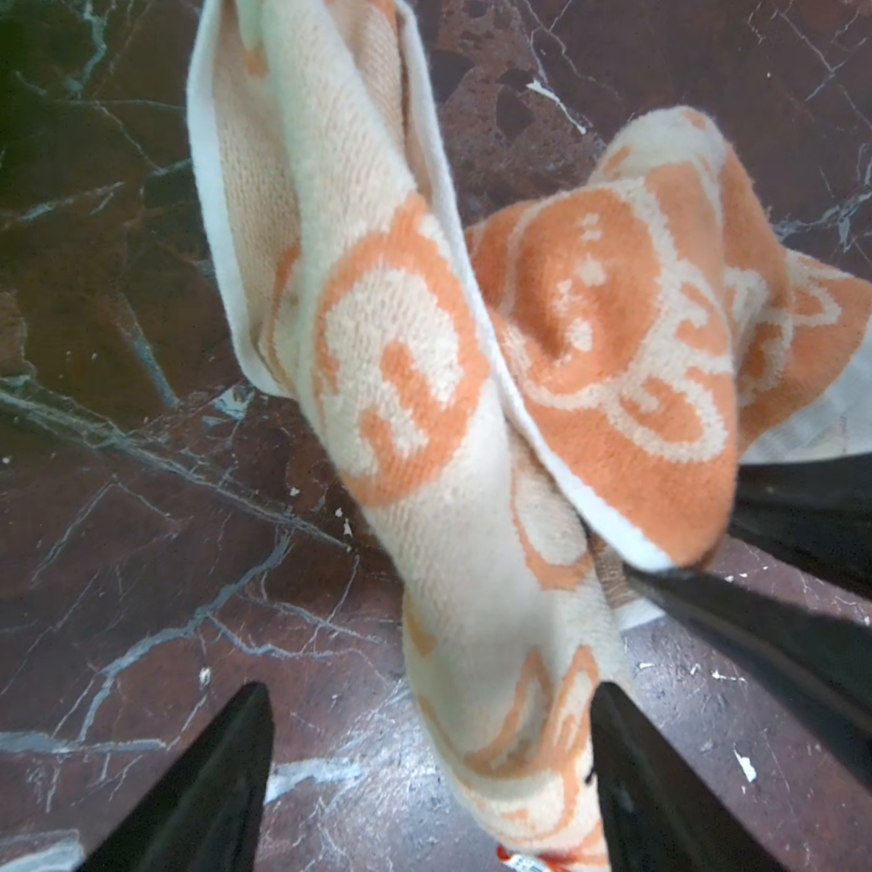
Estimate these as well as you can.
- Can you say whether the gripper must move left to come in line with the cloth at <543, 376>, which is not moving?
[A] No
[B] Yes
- [A] No
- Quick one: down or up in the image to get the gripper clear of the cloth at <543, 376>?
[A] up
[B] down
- [B] down
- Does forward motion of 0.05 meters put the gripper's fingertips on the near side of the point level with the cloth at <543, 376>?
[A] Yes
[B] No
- [B] No
